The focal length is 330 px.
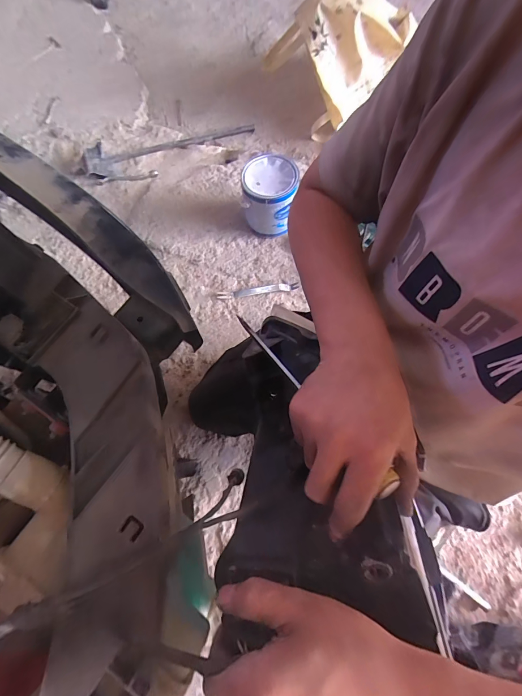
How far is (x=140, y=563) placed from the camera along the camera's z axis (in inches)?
9.83

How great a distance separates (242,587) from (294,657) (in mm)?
49

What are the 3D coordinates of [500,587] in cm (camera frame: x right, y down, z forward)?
(52.6, 52.5, 72.6)

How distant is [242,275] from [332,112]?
2.241ft

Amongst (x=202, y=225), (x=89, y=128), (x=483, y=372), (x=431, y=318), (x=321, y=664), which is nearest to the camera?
(x=321, y=664)

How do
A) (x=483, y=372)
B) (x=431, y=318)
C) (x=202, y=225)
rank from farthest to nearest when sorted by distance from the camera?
1. (x=202, y=225)
2. (x=431, y=318)
3. (x=483, y=372)

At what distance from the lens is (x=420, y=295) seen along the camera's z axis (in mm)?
276

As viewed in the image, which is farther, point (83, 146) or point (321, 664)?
point (83, 146)

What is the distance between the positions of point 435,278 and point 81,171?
119.1 centimetres

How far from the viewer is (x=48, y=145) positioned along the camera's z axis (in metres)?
1.112

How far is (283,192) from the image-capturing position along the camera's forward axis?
0.864m

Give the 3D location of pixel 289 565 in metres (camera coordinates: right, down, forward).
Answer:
(0.022, 0.163, 0.249)

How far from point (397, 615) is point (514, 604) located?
29.72 inches

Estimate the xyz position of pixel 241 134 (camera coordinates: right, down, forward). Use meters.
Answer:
(-0.070, -0.762, 1.180)

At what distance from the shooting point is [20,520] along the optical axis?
331 mm

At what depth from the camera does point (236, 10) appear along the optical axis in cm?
122.9

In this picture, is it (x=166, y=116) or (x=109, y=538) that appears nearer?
(x=109, y=538)

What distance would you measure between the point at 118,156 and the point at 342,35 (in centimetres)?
79.8

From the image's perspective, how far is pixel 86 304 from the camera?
1.095 feet

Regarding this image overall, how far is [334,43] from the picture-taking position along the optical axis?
1031 millimetres

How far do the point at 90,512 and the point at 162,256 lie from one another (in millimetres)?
837

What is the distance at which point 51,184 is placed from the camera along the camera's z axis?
0.489 metres
